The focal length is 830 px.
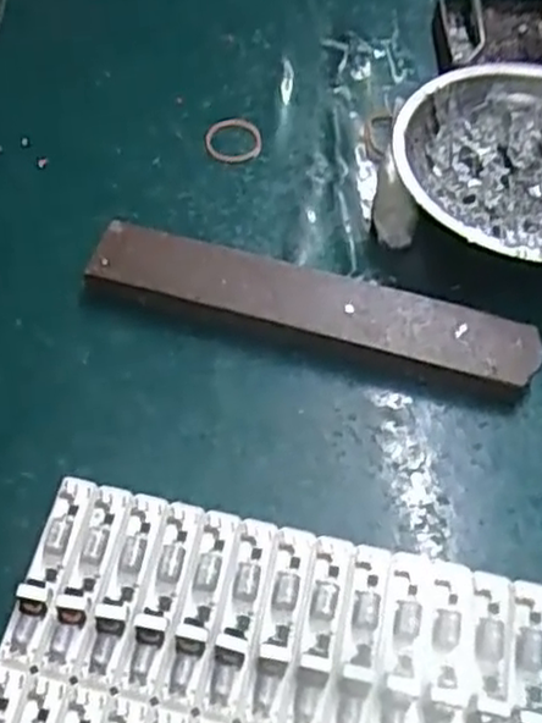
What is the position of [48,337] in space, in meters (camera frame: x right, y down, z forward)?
(-0.104, -0.011, 0.382)

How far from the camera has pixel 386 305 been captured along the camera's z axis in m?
0.374

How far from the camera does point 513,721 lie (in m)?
0.287

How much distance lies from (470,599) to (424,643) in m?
0.026

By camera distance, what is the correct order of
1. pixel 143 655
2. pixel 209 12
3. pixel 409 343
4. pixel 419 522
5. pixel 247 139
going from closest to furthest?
pixel 143 655
pixel 419 522
pixel 409 343
pixel 247 139
pixel 209 12

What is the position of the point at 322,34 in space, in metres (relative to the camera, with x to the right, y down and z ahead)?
(0.030, -0.192, 0.496)

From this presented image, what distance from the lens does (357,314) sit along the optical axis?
0.370m

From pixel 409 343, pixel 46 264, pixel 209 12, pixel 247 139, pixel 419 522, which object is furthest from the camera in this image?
pixel 209 12

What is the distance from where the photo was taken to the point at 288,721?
28.8 centimetres

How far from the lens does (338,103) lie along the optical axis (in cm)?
47.3

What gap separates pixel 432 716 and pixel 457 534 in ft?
0.234

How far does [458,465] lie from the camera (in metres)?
0.348

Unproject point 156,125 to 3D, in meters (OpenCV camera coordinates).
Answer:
(-0.063, -0.130, 0.455)

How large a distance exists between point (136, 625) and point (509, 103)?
0.314 meters

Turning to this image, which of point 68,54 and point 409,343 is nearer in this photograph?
point 409,343

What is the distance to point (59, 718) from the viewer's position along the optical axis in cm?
28.4

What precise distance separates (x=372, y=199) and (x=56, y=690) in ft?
0.897

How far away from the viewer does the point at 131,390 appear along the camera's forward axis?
36.4 cm

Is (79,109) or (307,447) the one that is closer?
(307,447)

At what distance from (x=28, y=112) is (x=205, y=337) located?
18.5cm

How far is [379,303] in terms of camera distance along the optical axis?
1.231ft

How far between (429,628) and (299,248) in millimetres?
192

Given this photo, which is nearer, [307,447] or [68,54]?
[307,447]
